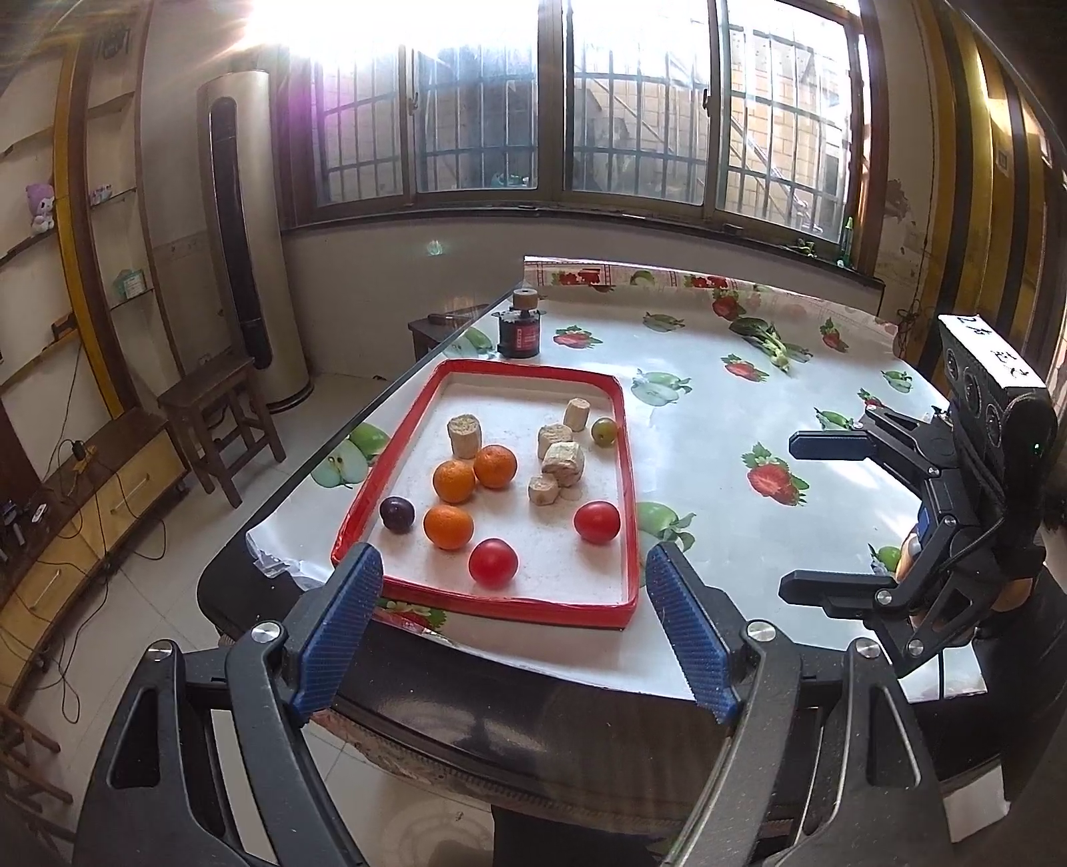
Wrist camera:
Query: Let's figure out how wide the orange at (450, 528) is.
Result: 35 mm
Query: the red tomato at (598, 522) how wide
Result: 35 mm
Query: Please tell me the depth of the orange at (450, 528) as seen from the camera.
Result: 279 mm
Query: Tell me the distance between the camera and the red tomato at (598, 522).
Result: 291 mm
